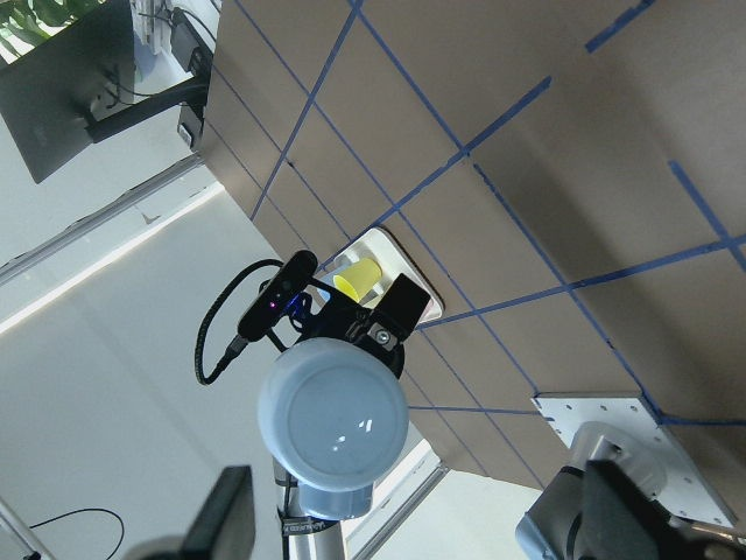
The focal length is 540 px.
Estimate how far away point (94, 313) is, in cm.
241.7
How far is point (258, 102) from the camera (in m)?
1.099
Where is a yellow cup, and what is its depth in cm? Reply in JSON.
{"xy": [356, 280], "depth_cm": 113.4}
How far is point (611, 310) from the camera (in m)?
0.725
